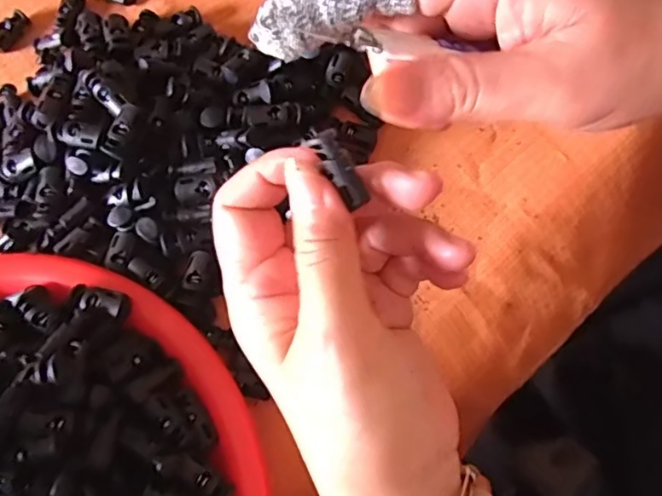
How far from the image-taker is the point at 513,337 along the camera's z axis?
0.291m

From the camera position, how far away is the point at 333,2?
17.4 centimetres

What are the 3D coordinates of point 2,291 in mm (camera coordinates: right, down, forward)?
(-159, 21, 287)

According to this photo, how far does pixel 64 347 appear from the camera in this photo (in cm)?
24.9

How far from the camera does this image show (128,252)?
288 millimetres

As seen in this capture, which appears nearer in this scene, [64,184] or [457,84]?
[457,84]

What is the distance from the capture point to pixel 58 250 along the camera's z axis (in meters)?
0.290

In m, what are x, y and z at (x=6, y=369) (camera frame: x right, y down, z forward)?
(-0.136, 0.051, 0.249)

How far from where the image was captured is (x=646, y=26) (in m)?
0.159

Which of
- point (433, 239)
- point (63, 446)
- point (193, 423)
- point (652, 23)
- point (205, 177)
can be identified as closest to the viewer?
point (652, 23)

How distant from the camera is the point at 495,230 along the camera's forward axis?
0.966 ft

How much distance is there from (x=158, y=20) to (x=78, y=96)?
75 mm

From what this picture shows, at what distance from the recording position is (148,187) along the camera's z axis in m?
0.295

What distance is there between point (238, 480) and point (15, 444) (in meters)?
0.088

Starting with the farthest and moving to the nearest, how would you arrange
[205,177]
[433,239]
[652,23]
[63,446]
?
[205,177] > [63,446] > [433,239] > [652,23]

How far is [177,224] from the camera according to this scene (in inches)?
11.36

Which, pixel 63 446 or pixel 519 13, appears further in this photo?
pixel 63 446

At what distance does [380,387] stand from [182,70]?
22.5 centimetres

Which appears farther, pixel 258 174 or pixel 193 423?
pixel 193 423

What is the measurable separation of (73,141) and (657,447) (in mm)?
370

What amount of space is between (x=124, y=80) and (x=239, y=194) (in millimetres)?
144

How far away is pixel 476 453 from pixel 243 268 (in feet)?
0.742

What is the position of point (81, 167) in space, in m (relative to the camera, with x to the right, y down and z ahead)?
(-0.124, -0.040, 0.292)
